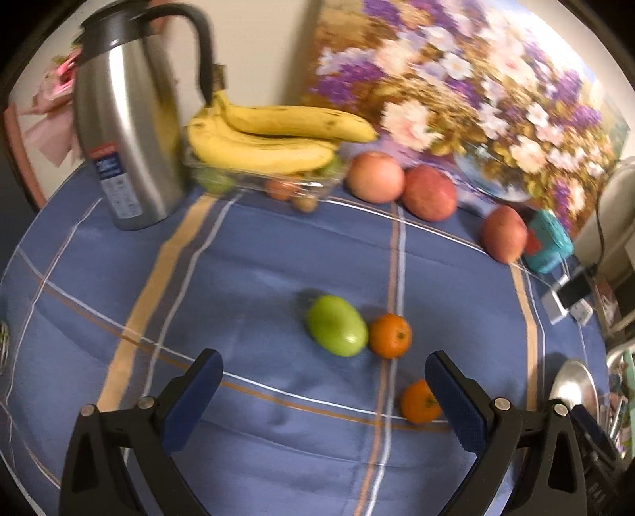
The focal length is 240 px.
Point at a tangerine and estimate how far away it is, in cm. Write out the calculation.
Position in the image: (390, 335)
Edges: (390, 312), (390, 359)
Size in the image = 359 - 312 = 47 px
Actual size ≈ 3.8 cm
Depth = focal length × actual size / size in the image = 240 × 3.8 / 47 = 19.4 cm
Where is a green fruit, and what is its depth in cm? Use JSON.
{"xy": [336, 326], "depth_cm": 17.3}
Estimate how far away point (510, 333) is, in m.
0.226
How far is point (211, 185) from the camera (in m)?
0.250
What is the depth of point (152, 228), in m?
0.228
